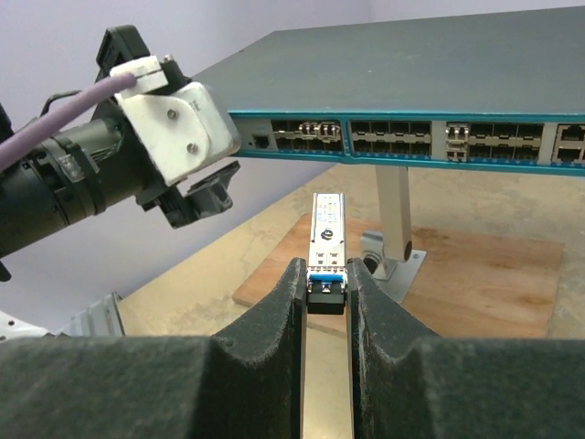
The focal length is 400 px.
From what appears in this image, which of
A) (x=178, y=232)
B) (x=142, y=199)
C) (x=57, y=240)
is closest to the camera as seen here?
(x=142, y=199)

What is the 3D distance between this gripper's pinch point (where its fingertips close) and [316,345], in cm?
39.7

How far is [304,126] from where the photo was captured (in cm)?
30.0

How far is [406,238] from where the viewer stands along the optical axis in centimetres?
49.4

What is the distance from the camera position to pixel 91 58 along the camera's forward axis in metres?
0.64

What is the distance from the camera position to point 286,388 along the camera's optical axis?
0.10 m

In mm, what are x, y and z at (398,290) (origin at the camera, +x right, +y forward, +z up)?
(144, 524, -96)

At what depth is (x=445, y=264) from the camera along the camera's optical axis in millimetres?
534

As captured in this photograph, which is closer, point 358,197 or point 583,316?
point 583,316

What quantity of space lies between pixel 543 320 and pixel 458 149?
11.15 inches

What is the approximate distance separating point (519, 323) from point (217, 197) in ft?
1.19

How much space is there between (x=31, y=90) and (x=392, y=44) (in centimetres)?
52.7

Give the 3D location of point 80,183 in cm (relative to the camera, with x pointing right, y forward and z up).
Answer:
(-13.1, 26.0, 2.2)

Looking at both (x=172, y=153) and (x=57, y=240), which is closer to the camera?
(x=172, y=153)

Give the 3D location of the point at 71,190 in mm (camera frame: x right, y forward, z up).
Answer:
(-135, 258, 18)

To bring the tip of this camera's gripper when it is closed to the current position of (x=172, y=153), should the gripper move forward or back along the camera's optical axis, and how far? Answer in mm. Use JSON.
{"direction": "forward", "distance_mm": 78}

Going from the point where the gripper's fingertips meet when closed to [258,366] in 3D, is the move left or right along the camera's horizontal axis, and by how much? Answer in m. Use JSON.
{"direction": "left", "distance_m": 0.018}

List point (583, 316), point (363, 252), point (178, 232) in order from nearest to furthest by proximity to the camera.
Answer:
point (583, 316) → point (363, 252) → point (178, 232)

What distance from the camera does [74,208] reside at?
0.860ft

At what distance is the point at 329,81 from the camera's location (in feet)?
1.12

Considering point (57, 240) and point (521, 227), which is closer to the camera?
point (521, 227)

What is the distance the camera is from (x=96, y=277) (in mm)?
760

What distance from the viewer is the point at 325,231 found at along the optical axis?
0.15m

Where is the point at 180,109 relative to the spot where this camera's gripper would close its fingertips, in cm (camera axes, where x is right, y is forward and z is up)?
(-7.2, 7.1, 8.7)

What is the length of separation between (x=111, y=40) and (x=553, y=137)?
11.03 inches

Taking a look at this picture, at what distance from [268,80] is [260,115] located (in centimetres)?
8.1

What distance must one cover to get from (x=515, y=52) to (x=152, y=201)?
12.59 inches
